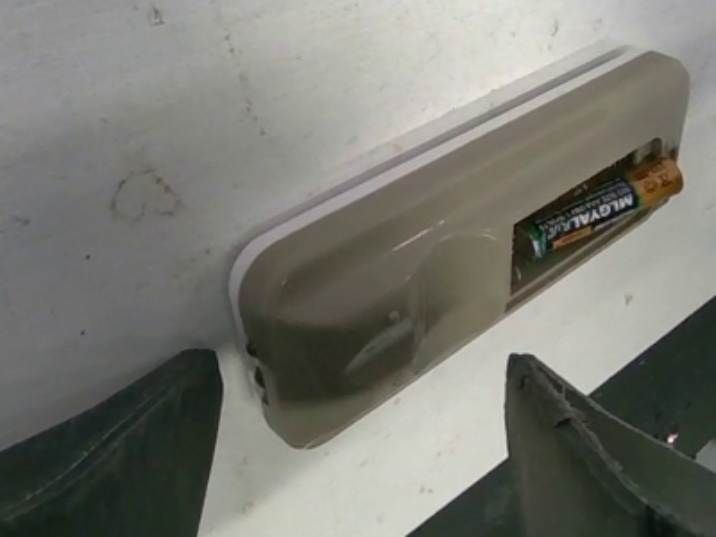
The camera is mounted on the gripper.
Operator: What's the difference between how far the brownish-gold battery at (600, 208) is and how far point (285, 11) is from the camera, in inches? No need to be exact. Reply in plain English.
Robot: 2 inches, approximately.
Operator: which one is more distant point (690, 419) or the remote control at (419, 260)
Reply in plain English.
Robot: Point (690, 419) is further.
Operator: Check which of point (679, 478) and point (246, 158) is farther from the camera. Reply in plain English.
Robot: Point (246, 158) is farther.
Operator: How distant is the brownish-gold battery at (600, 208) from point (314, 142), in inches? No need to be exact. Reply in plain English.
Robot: My estimate is 3 inches.
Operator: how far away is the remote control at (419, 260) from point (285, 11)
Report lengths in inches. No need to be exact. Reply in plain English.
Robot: It's about 2 inches.
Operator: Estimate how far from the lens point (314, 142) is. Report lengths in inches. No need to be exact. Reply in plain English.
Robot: 6 inches, roughly.
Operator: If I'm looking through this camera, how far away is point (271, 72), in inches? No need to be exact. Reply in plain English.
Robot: I'd estimate 5 inches.
